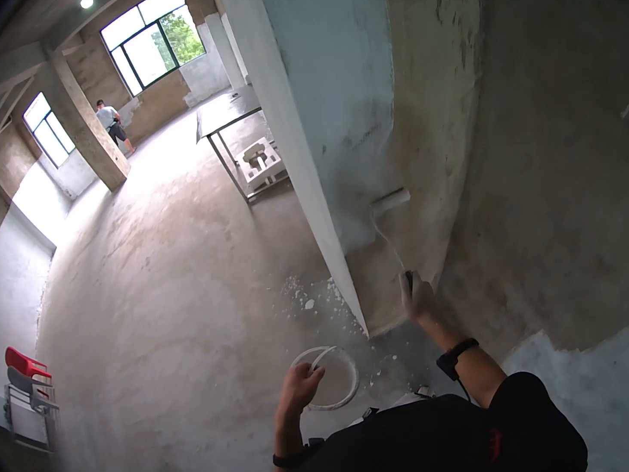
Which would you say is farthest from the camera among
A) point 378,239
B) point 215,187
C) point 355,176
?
point 215,187

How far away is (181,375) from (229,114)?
6.917 feet

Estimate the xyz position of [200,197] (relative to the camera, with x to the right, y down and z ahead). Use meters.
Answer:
(-1.313, -0.437, 2.817)

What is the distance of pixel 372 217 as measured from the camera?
24.40 inches

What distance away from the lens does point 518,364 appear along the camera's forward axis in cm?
76.7

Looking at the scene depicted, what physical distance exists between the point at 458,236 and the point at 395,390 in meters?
0.972

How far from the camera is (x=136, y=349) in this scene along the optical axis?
1741mm

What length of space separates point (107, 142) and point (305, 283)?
4.832 m

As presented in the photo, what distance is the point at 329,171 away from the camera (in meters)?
0.491

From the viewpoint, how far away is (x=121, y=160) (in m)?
3.975

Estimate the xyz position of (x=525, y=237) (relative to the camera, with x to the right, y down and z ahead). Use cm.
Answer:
(57.3, 0.0, 55.6)

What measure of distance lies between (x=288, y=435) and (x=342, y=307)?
1311 millimetres

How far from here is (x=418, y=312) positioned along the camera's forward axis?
0.561m

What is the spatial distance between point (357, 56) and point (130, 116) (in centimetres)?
697.1

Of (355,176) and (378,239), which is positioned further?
(378,239)

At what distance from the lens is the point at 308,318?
5.608ft

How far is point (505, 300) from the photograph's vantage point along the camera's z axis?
76.3 centimetres

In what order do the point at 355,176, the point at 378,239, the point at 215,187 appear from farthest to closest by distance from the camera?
the point at 215,187
the point at 378,239
the point at 355,176

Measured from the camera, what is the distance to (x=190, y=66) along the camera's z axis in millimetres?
4930

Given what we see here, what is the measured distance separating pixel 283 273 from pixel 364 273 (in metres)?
1.245

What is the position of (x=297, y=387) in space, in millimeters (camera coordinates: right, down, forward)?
(-38, 283, 441)

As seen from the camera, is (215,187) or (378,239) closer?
(378,239)
